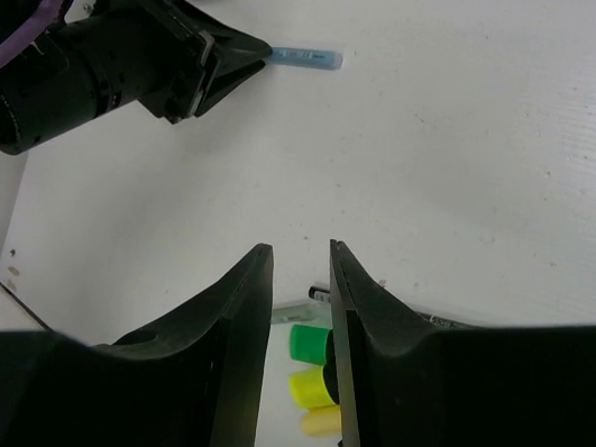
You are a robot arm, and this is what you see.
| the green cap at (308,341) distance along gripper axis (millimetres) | 40 |
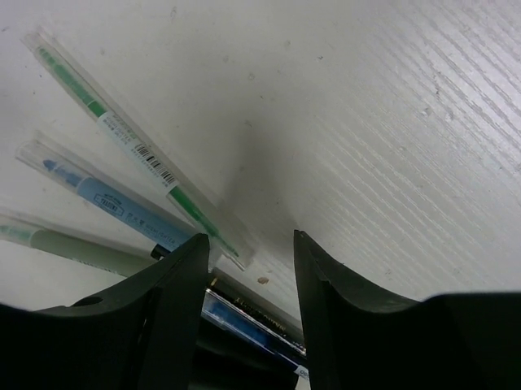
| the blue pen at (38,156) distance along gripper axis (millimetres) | 50 |
